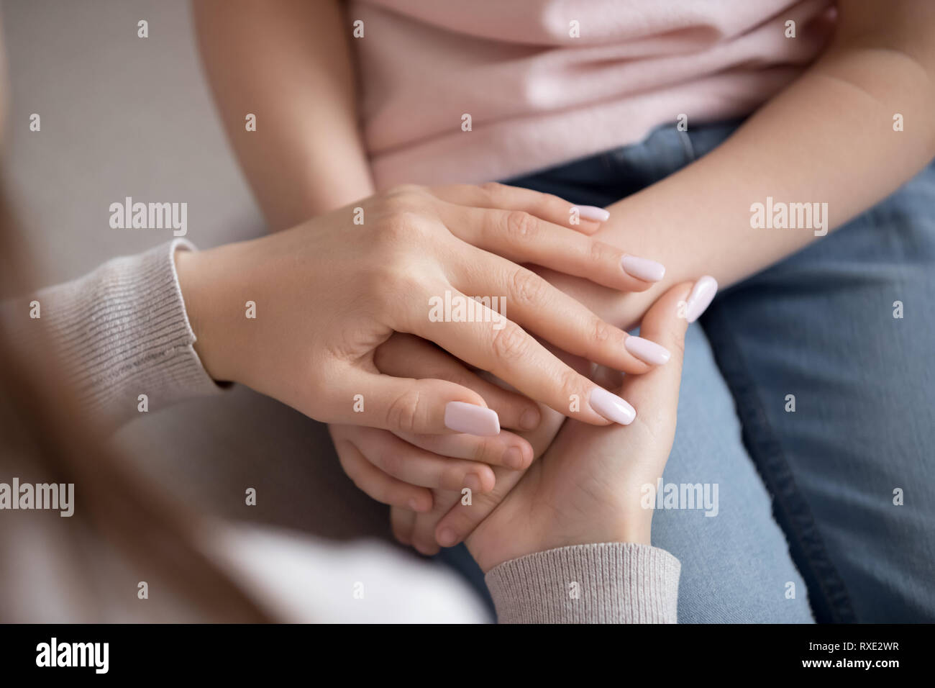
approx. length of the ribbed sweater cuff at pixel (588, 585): 7.8 centimetres
